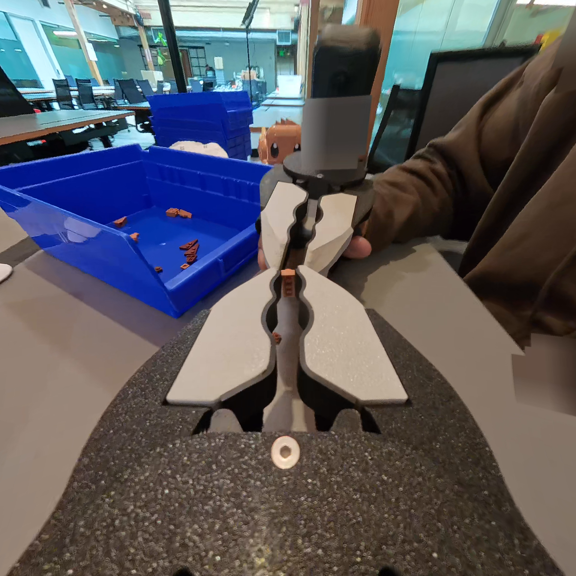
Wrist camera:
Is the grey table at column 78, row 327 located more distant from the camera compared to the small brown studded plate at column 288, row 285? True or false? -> true
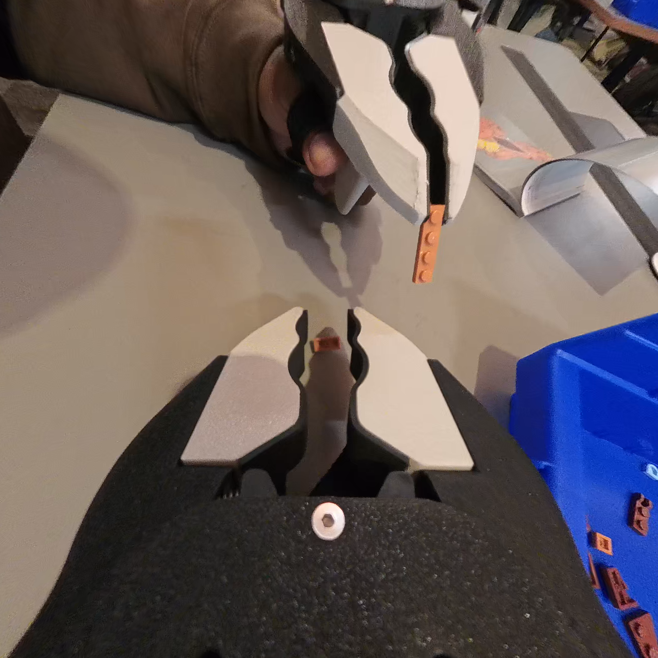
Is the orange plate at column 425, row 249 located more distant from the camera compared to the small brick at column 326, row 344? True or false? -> false
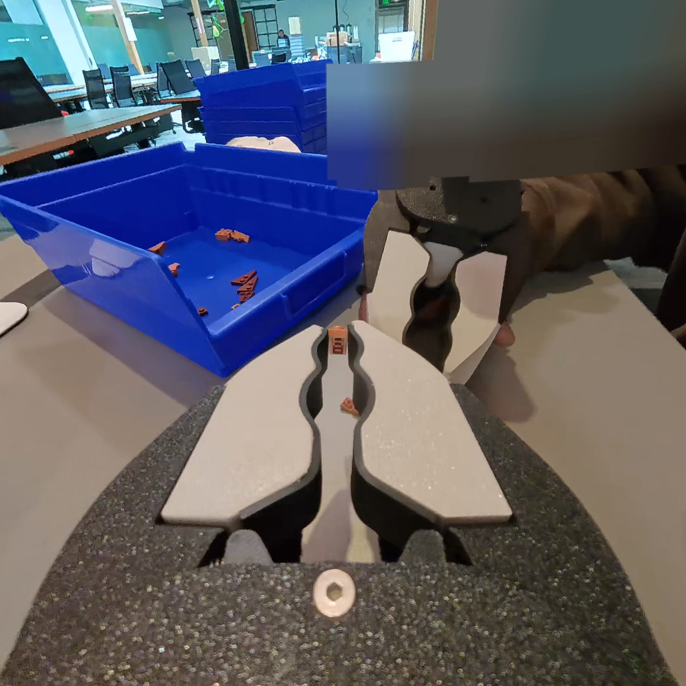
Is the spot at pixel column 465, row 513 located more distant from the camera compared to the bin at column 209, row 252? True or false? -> false
